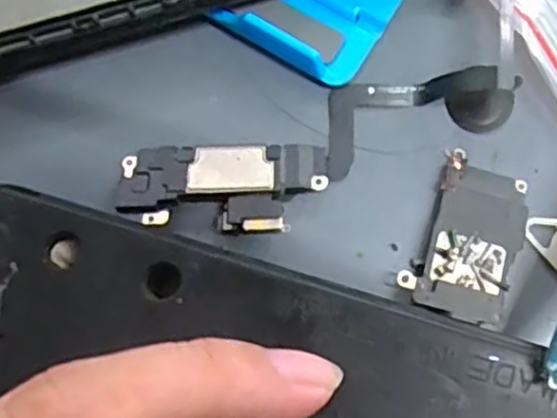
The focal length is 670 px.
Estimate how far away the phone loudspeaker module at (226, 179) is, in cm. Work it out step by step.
Edges: (118, 185), (328, 185)
Real size ≈ 4.5 cm
Size in pixels = 328 - 118 = 210 px
Distance from the camera = focal length × real size / size in pixels = 670 × 4.5 / 210 = 14.4 cm
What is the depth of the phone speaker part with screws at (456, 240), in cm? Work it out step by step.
Edges: (510, 177), (449, 316)
Real size ≈ 3.2 cm
Size in pixels = √((510 - 449)² + (316 - 177)²) = 152 px
Distance from the camera = focal length × real size / size in pixels = 670 × 3.2 / 152 = 14.1 cm
